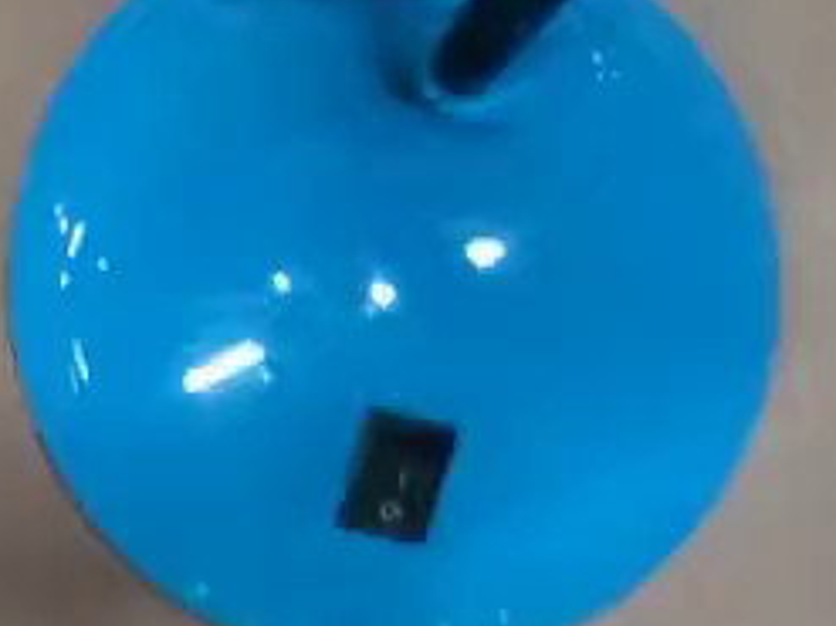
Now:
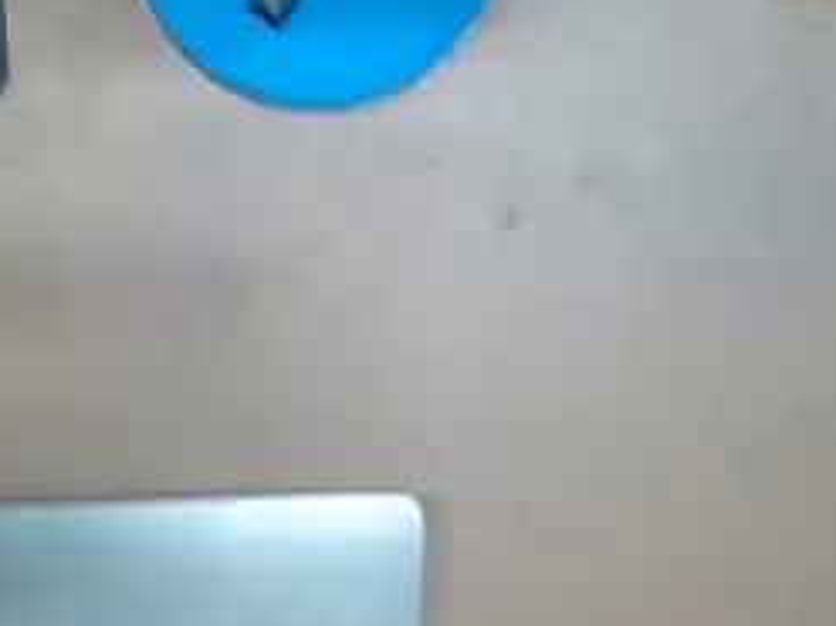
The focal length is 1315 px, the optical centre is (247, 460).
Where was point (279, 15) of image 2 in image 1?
[405, 517]
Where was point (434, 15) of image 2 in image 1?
[685, 378]
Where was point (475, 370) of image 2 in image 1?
out of view
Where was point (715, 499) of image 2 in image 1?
out of view
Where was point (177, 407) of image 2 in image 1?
out of view
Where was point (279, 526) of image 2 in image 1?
out of view
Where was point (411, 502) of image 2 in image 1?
out of view
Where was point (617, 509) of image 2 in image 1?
out of view
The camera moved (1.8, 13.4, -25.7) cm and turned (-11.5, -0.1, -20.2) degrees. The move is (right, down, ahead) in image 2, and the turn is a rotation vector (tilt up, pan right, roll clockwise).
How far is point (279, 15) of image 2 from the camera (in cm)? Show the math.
Same point in image 1: (405, 517)
Lens distortion: small
With the camera's turn undone = (405, 517) rotated by (11.5, 0.1, 20.2) degrees = (425, 309)
Shift in y = 309 − 15 = 294 px
Pixels from centre = 309 − 460 = -151 px
Depth = (focal length × move down − pixels from centre × move ahead) / shift = (1315 × 13.4 − (-151) × (-25.7)) / 294 = (17621 − 3880.7) / 294 = 13740.3 / 294 = 46.7 cm
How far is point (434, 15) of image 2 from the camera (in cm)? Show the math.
Same point in image 1: (685, 378)
Lens distortion: small
With the camera's turn undone = (685, 378) rotated by (11.5, 0.1, 20.2) degrees = (745, 275)
Shift in x = 745 − 434 = 311 px
Pixels from centre = 745 − 247 = 498 px
Depth = (focal length × move right − pixels from centre × move ahead) / shift = (1315 × 1.8 − 498 × (-25.7)) / 311 = (2367 − (-12798.6)) / 311 = 15165.6 / 311 = 48.8 cm
